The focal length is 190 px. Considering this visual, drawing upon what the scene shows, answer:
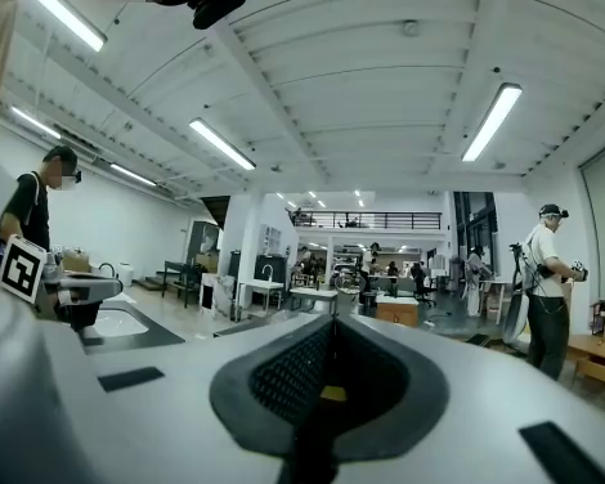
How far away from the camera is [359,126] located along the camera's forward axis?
207.3 centimetres

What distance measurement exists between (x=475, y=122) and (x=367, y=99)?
4.444 ft

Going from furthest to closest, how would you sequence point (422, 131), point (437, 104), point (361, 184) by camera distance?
point (361, 184), point (422, 131), point (437, 104)

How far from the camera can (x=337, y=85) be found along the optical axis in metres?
1.527

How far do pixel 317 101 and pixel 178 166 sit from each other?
360.1 cm

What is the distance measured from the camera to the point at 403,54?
3.354 ft

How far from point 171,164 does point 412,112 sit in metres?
4.650

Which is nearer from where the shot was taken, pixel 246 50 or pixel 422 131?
pixel 246 50

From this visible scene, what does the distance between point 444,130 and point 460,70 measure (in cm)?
84.1

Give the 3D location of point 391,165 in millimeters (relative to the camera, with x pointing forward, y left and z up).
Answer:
(2797, -1449, 1256)

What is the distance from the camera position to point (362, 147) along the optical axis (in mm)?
2494

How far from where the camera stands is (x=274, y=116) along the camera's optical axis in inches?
72.97

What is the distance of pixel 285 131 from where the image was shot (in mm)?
2111

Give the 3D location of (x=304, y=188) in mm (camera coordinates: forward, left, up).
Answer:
(3776, -22, 1058)

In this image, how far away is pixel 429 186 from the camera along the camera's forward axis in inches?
111.98

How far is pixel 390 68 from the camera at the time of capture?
1.195m

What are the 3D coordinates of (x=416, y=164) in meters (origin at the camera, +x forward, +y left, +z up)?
(2.605, -1.807, 1.242)

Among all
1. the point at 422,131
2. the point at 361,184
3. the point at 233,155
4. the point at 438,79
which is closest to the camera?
the point at 438,79

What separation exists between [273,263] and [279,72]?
10.832 ft

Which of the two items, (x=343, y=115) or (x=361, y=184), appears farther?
(x=361, y=184)

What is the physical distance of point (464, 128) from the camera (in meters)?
1.584

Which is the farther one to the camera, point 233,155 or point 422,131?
point 233,155

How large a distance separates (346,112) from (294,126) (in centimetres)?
69.4
